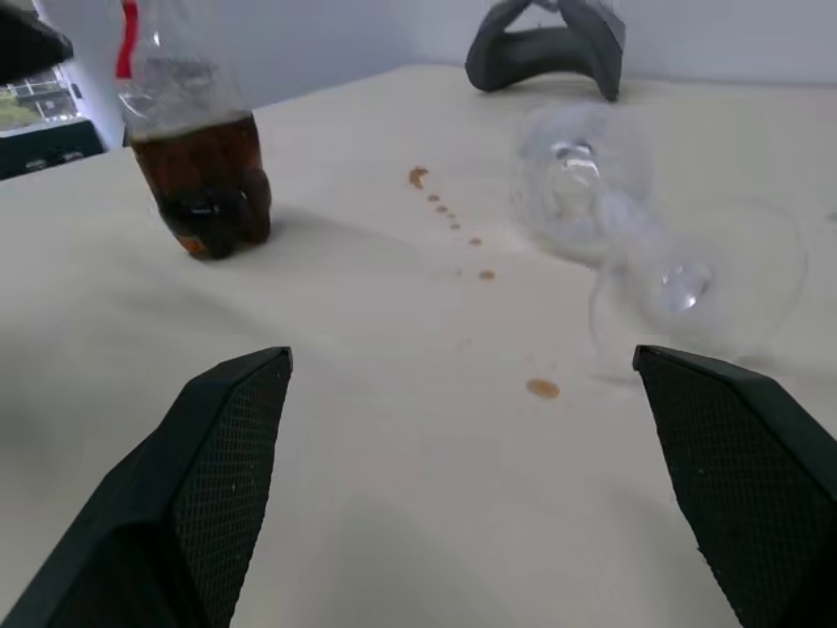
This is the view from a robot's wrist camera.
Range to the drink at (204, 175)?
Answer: 275 mm
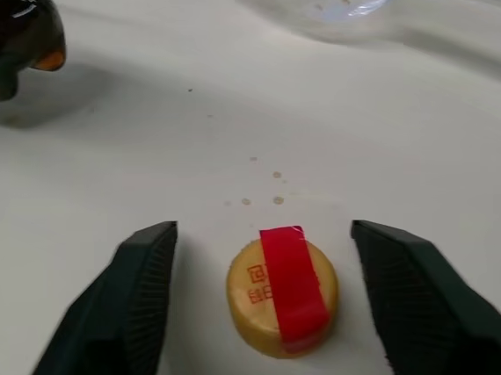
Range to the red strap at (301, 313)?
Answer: 85 mm
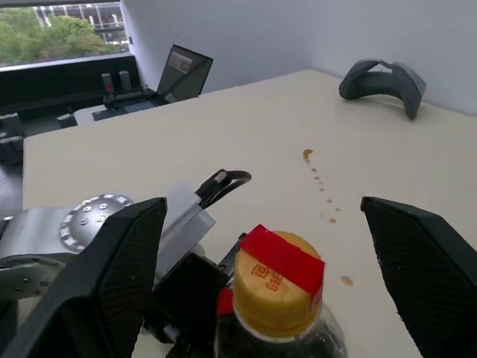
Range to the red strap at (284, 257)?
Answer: 99 mm
